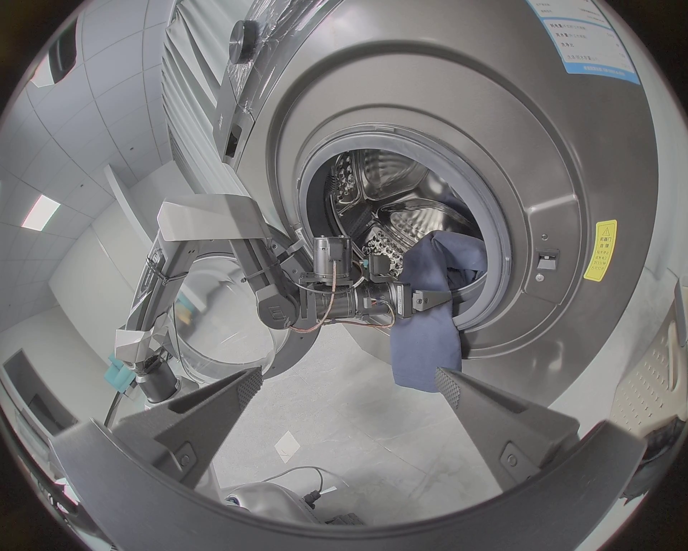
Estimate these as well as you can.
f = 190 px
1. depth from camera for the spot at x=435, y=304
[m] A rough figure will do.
Relative to the camera, the spot at x=435, y=304 sits at a depth of 0.25 m.
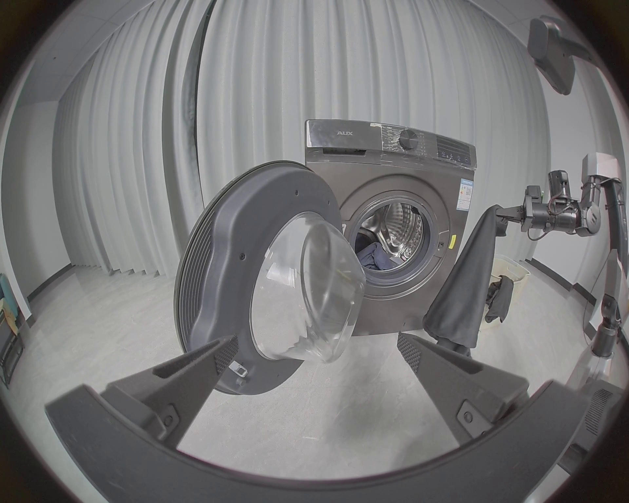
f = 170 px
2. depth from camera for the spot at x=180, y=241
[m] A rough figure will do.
Relative to the camera, the spot at x=180, y=241 sits at a depth of 1.00 m.
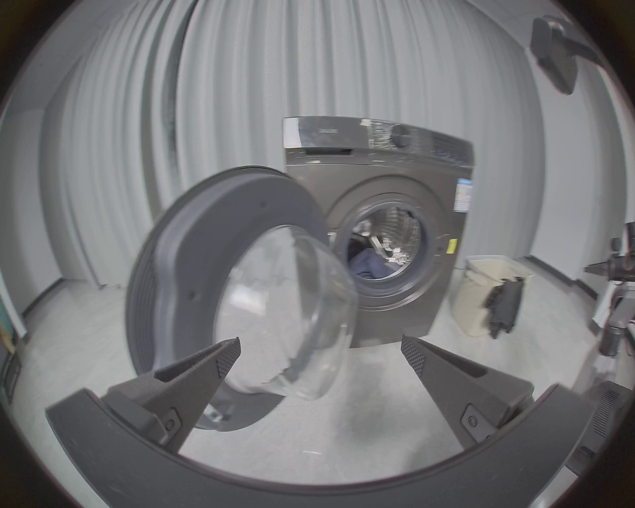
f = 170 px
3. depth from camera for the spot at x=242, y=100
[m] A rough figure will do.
Relative to the camera, the spot at x=242, y=100 sits at a depth of 0.69 m.
